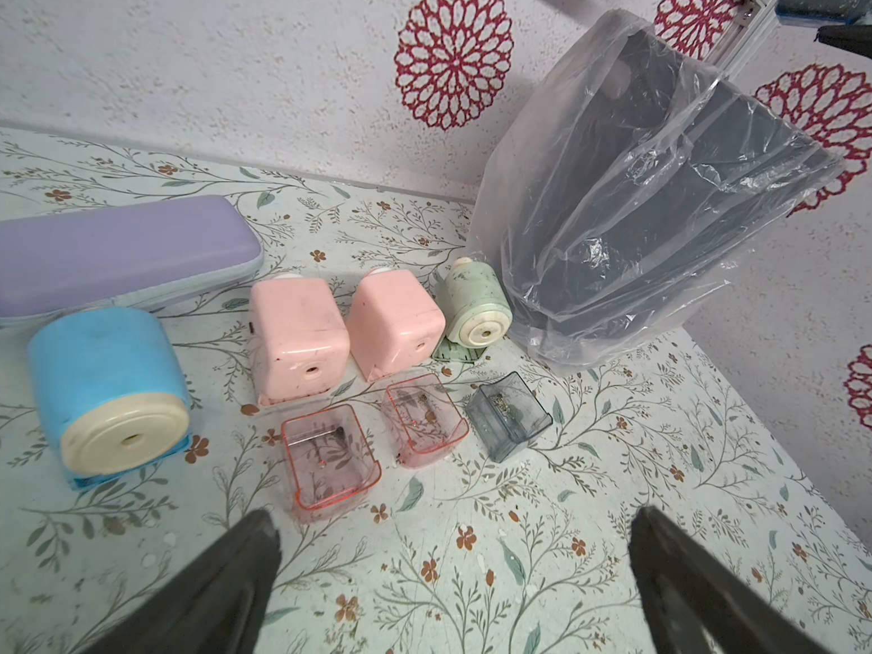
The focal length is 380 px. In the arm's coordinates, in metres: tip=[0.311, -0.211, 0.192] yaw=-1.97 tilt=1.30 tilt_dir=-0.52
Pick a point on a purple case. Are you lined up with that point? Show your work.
Purple case: at (143, 255)
Spot straight below the gripper: (335, 639)
Gap right in the image ≈ -0.184 m
Gap up in the image ≈ 0.185 m
Image right, in the arm's axes = (cos(yaw), sin(yaw)) = (cos(-1.97), sin(-1.97)) = (-0.389, -0.921)
Image up, in the arm's axes = (-sin(yaw), cos(yaw)) = (0.921, -0.389)
Move = gap right · image right + gap up · image up = -0.184 · (-0.389, -0.921) + 0.185 · (0.921, -0.389) = (0.242, 0.097) m
New position = tip + move = (0.311, -0.211) + (0.242, 0.097) = (0.553, -0.114) m
Length of the move = √(0.242² + 0.097²) = 0.261 m
Lined up (within 0.02 m)? 0.261 ≥ 0.02, so no
